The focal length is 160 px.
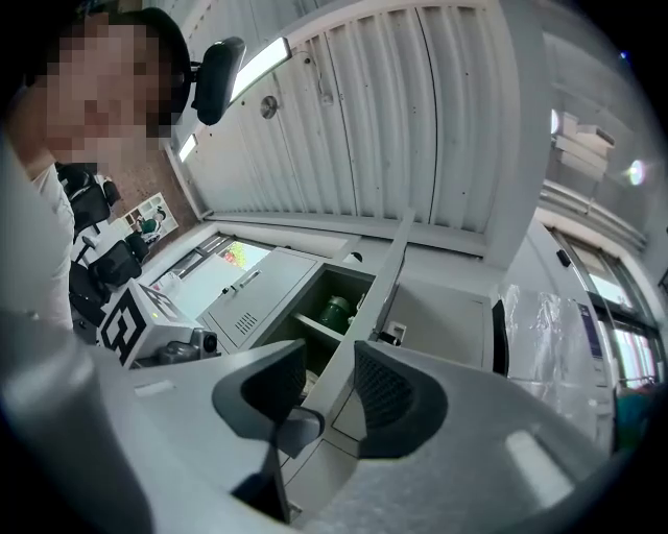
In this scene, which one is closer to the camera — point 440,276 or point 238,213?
point 440,276

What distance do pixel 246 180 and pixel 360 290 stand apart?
2557 millimetres

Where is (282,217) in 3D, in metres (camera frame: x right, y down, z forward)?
(-0.644, -0.631, 2.036)

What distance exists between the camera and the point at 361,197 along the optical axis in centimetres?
145.8

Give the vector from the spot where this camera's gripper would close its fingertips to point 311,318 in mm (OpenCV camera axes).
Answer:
(-66, 160, 491)

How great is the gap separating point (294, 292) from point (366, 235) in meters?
1.125

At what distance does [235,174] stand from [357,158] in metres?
2.141

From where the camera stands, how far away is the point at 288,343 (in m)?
0.095

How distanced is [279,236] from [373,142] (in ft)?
5.147

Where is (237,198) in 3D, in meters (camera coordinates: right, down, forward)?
(-1.749, -1.239, 2.616)

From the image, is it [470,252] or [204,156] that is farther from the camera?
[204,156]

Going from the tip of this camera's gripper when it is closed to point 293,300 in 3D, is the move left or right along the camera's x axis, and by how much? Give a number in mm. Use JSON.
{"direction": "left", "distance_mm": 113}

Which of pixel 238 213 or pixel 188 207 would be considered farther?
pixel 188 207

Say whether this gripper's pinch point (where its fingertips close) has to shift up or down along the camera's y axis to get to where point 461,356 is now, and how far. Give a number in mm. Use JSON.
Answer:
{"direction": "down", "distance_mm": 153}

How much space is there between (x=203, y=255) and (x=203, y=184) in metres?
1.872

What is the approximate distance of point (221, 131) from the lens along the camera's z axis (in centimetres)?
171.4

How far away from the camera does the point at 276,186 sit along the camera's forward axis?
1.924 meters

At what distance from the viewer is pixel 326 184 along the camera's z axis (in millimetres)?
1553

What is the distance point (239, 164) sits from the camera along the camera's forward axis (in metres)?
1.998

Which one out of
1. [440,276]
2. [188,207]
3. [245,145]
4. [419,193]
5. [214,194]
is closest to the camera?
[440,276]

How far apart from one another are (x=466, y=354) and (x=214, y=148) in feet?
12.037

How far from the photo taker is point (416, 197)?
1.182 meters

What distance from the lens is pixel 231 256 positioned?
8.310 ft

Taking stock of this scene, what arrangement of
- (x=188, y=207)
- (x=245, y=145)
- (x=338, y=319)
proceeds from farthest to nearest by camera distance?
(x=188, y=207) → (x=245, y=145) → (x=338, y=319)

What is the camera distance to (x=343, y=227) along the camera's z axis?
1570mm

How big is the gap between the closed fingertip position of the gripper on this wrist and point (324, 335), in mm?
399

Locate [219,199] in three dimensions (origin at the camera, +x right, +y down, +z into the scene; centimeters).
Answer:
(-249.5, -146.0, 300.9)
